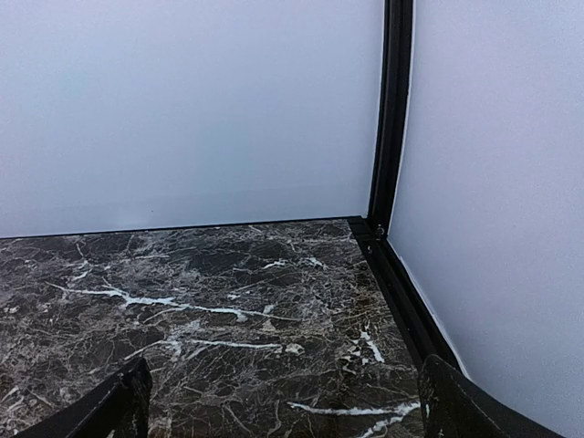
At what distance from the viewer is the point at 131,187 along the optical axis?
17.03 inches

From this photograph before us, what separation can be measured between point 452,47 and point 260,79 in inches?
9.47

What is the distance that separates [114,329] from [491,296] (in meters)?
0.373

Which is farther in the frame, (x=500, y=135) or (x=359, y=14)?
(x=359, y=14)

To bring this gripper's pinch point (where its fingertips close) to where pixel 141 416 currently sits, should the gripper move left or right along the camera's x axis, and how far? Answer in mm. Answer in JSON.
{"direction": "left", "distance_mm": 47}

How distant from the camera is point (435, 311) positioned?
34.5cm

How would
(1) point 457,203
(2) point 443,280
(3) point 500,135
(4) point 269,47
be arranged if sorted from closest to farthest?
1. (3) point 500,135
2. (1) point 457,203
3. (2) point 443,280
4. (4) point 269,47

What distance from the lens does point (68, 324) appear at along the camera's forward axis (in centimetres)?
27.4

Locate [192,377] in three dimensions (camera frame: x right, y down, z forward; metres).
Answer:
(-0.077, 0.135, 0.237)

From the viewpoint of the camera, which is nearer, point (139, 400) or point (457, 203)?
point (139, 400)

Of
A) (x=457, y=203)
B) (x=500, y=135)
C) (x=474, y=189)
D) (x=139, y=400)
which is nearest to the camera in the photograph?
(x=139, y=400)

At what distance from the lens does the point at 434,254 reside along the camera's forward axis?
355 mm

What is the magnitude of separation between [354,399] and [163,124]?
1.293ft

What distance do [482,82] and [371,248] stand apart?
0.259 m

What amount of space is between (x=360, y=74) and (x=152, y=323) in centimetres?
40.2

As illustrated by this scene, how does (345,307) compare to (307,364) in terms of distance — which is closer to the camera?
(307,364)

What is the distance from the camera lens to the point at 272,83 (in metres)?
0.386

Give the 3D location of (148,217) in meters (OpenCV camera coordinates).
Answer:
(-0.213, -0.003, 0.462)

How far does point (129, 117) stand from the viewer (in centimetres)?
38.2

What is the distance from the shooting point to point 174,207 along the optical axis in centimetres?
45.9

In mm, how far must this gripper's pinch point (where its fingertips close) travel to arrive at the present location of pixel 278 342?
189

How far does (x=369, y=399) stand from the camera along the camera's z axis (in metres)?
0.217

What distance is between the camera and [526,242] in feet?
0.658

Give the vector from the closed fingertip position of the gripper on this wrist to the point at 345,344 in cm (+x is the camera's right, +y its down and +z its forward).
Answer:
(5.6, 6.2, 17.5)

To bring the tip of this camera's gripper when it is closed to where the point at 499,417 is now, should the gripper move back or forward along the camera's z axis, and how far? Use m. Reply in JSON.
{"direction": "back", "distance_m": 0.042}

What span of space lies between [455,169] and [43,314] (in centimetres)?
49.7

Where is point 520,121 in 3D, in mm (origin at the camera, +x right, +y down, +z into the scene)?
(192, -79, 195)
